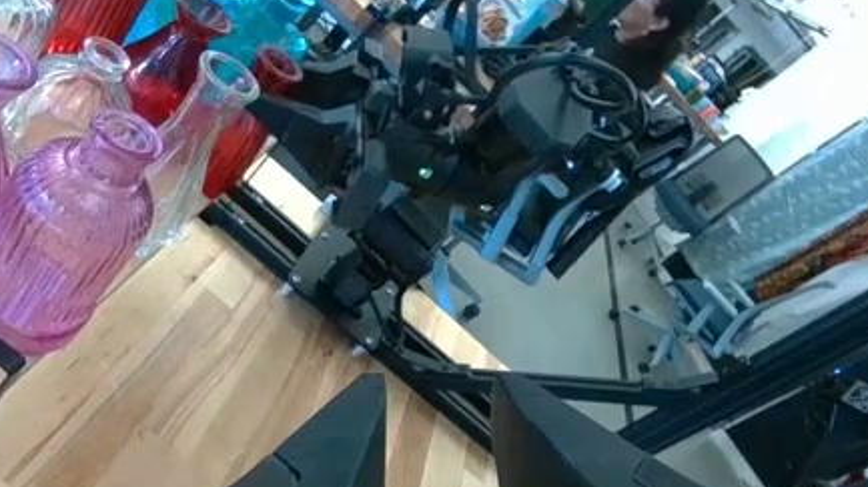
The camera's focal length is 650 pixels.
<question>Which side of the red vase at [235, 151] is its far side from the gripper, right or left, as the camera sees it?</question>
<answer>left</answer>
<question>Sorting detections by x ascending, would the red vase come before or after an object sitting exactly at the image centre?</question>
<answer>before</answer>
